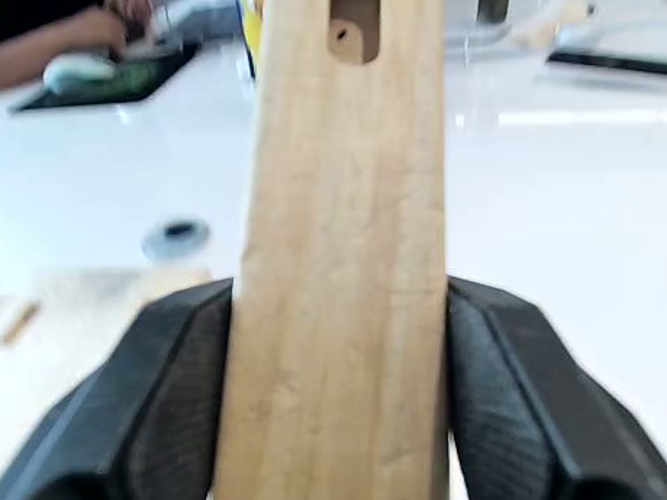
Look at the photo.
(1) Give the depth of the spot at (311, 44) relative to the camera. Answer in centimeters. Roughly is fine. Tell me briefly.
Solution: The camera is 9 cm from the spot at (311, 44).
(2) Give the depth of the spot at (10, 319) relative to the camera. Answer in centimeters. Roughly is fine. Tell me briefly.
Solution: The camera is 28 cm from the spot at (10, 319).
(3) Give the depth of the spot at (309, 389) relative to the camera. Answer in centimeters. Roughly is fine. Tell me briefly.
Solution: The camera is 8 cm from the spot at (309, 389).
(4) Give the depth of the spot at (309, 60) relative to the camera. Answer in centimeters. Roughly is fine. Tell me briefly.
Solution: The camera is 9 cm from the spot at (309, 60).
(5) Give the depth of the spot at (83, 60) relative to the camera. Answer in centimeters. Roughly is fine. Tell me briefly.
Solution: The camera is 79 cm from the spot at (83, 60).
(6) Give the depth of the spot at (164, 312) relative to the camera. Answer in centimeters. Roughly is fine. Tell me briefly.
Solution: The camera is 7 cm from the spot at (164, 312).
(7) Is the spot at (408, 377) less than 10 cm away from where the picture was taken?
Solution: Yes.
